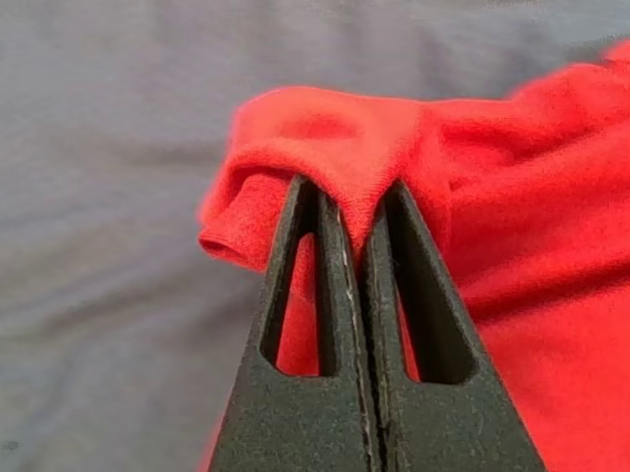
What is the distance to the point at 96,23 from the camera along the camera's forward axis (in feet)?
1.070

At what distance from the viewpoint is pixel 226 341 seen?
21.4 cm

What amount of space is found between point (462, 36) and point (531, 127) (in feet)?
0.243

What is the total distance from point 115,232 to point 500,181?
144 millimetres

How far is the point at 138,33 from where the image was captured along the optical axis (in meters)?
0.311

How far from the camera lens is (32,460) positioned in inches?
8.22

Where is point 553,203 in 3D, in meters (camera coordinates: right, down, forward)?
(0.067, -0.009, 0.184)

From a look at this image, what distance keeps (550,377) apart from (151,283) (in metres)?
0.135

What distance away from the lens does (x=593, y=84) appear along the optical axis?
0.629 feet

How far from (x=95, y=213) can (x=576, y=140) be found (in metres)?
0.176

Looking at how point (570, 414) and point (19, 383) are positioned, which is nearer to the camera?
point (570, 414)

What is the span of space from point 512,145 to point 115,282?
0.145m

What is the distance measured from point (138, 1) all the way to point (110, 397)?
21.0cm

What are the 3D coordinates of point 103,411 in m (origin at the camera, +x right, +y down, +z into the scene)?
(-0.069, 0.057, 0.211)

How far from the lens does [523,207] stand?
0.185 meters

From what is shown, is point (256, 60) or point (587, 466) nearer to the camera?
point (587, 466)

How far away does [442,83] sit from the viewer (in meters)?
0.239

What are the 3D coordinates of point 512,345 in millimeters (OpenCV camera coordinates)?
(54, 30, 183)

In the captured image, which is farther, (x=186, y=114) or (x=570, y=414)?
(x=186, y=114)

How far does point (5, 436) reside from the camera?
0.215m

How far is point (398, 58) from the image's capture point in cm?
25.4
